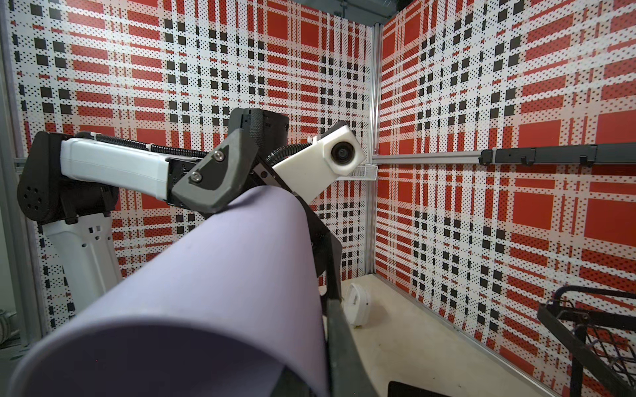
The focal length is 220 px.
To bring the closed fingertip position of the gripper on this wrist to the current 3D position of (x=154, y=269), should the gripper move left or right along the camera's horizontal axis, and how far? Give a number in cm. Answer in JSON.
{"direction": "left", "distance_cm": 4.7}

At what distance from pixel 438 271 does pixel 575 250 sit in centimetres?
33.3

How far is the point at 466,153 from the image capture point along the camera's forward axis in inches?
22.37

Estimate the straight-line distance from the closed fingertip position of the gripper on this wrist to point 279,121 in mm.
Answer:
216

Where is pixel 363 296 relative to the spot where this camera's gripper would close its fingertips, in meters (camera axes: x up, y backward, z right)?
(-0.214, -0.516, 0.114)

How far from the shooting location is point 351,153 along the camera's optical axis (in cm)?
20.3

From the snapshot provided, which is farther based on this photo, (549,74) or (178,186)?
(549,74)

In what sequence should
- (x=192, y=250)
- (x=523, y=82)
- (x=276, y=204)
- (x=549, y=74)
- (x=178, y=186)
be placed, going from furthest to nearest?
(x=523, y=82), (x=549, y=74), (x=178, y=186), (x=276, y=204), (x=192, y=250)

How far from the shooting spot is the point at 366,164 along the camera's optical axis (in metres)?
0.889

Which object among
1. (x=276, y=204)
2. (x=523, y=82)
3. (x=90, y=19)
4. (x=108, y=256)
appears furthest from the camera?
(x=90, y=19)

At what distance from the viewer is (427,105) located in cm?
70.3

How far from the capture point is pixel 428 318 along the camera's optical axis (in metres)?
0.663

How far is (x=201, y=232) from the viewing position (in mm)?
88

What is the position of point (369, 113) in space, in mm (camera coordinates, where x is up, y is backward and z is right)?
(315, -930, 198)

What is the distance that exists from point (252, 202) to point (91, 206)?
39.7cm

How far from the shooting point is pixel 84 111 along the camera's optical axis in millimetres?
560

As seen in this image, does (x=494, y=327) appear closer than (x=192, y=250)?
No

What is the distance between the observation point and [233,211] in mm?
112

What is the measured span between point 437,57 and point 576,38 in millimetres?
306

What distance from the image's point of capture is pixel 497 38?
1.721ft

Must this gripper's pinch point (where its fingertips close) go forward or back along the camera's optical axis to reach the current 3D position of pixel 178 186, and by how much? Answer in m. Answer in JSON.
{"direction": "forward", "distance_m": 0.061}

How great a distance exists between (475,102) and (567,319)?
0.479 metres

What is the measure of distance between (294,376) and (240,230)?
0.052 meters

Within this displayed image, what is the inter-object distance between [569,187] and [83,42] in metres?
1.129

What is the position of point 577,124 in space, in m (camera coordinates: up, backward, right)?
(0.122, -0.415, 0.478)

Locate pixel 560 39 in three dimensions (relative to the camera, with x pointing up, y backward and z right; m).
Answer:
(0.280, -0.428, 0.460)

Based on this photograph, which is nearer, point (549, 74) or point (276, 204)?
point (276, 204)
